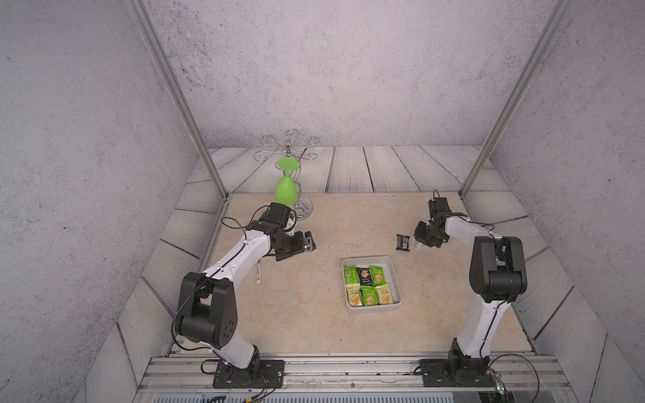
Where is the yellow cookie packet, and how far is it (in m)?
(353, 290), 0.885 m
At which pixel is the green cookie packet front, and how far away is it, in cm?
(369, 293), 88.1 cm
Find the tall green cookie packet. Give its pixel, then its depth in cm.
(351, 277), 92.0 cm
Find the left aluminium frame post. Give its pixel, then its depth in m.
(197, 134), 1.002 m
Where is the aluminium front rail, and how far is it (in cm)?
(301, 374), 75.8 cm
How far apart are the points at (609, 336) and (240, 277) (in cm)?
89.6
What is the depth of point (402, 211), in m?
1.172
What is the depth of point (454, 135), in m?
1.044
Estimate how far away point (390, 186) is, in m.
1.254
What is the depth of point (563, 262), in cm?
74.9
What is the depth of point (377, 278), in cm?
93.3
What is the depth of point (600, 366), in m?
0.647
